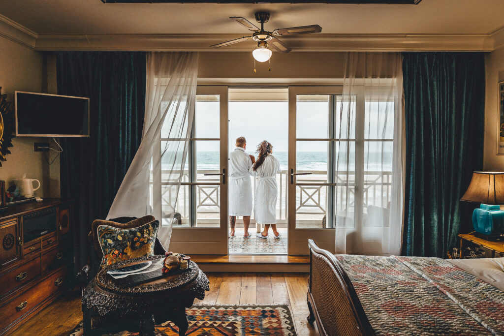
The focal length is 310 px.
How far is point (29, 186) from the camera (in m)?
2.87
